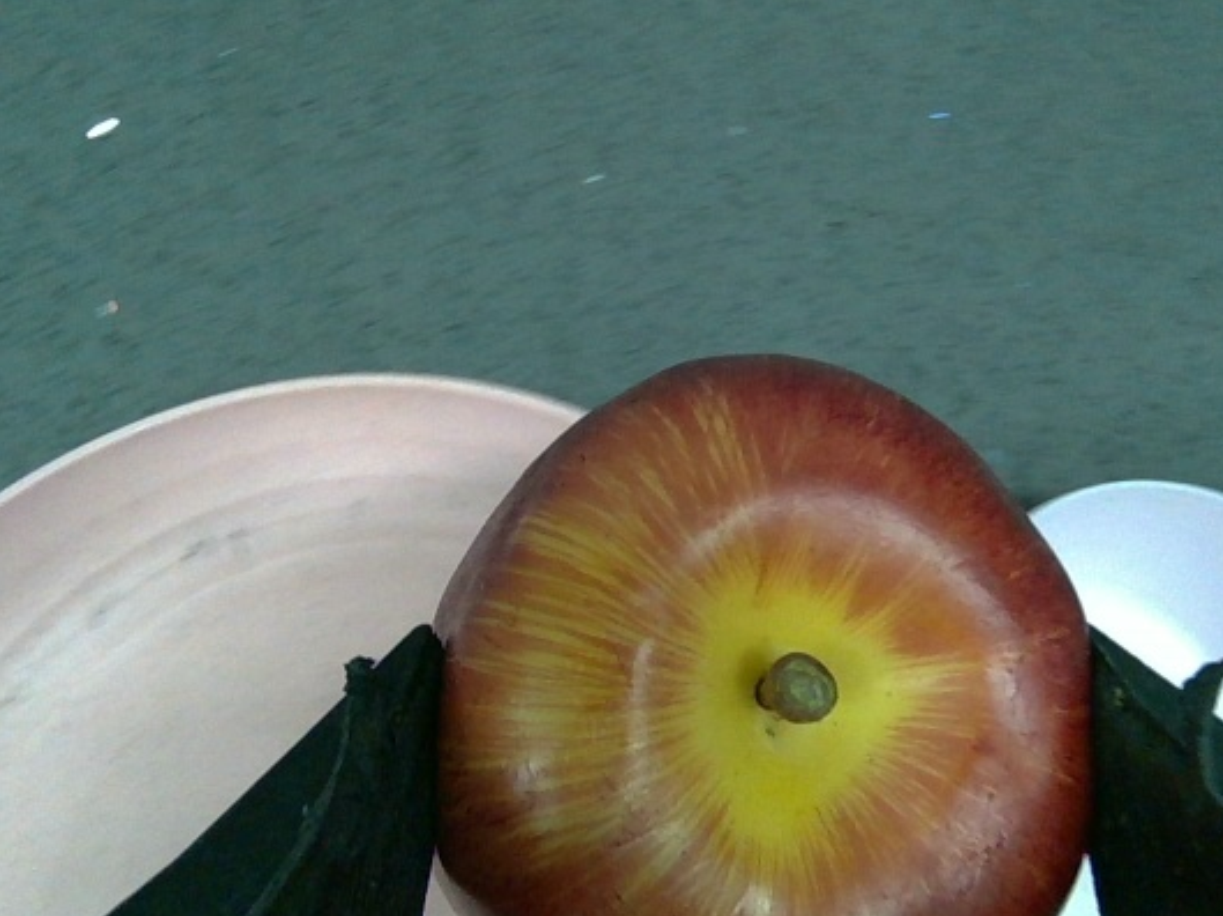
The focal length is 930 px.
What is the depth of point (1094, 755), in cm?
9.1
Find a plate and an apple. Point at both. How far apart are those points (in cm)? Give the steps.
Plate: pixel (144, 618), depth ≈ 19.7 cm
Apple: pixel (766, 769), depth ≈ 8.5 cm
Gap in the image plane ≈ 12.0 cm
Depth gap = 19.7 - 8.5 = 11.2 cm
Distance = √(gap in the image plane² + depth gap²) = √(12.0² + 11.2²) = 16.4 cm
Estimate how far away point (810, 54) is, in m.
0.315
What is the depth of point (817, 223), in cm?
28.6
